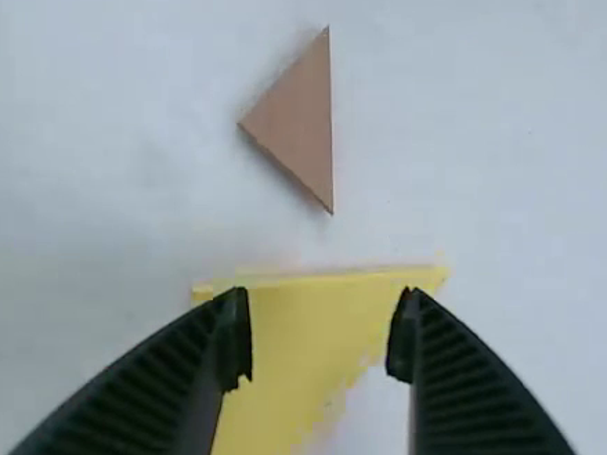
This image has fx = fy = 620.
Tell me how far into the scene the spot at (x=483, y=252) sits, measured from the camera. -> 171 millimeters
What's the distance from my viewpoint to the small tan triangle at (x=300, y=127)? -> 161 millimeters
Range to the yellow triangle at (x=300, y=357)? -> 168 millimeters
If I'm looking through this camera, how far away is the spot at (x=604, y=47)? -> 167 millimeters
So how far away from us is the spot at (x=346, y=210) in this picture? -> 170 millimeters
How far away does the spot at (x=90, y=375) sit from the point where this was shot? -> 174 millimeters
For this image, is the spot at (x=249, y=109) less than 120 millimeters away from the camera? -> no
